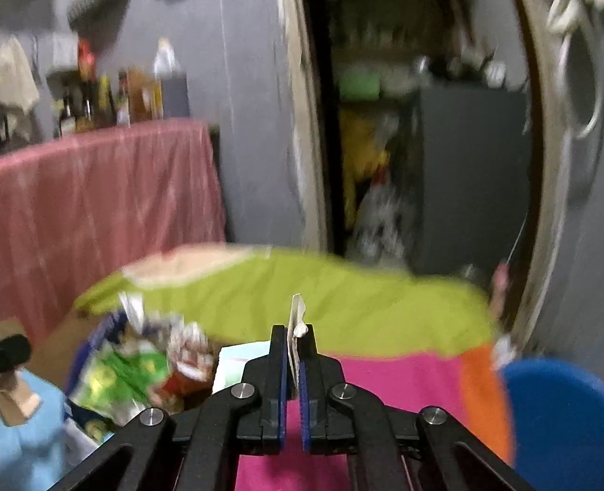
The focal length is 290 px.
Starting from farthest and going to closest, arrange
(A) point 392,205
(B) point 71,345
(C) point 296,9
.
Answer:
(A) point 392,205 > (C) point 296,9 > (B) point 71,345

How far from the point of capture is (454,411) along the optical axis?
0.507ft

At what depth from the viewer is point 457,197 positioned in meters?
0.987

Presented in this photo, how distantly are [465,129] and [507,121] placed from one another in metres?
0.197

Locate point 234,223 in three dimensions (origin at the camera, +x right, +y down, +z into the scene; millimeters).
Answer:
(-195, -65, 826)

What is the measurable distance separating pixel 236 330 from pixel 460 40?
2049mm

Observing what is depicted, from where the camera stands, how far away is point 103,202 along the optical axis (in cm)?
37.7

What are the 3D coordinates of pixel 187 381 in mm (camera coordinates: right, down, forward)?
(-81, 97, 181)

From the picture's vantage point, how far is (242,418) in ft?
0.223

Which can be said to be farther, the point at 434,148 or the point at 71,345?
the point at 434,148

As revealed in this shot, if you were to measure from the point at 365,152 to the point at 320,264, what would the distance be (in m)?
1.342

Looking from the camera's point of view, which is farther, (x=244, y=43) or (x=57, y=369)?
(x=244, y=43)

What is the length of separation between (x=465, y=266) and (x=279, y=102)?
94.1 cm

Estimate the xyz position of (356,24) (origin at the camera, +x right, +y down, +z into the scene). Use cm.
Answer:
(38.3, -147.2, 151.6)

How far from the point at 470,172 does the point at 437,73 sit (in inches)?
19.28

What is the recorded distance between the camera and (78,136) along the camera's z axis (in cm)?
32.5

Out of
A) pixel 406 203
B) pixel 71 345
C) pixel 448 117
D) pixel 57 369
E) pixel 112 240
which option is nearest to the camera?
pixel 57 369

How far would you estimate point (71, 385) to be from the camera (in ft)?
0.457

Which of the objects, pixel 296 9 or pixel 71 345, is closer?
pixel 71 345

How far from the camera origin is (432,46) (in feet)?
4.754

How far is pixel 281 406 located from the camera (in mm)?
75

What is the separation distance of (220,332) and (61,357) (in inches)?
7.42

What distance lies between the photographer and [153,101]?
0.588 meters
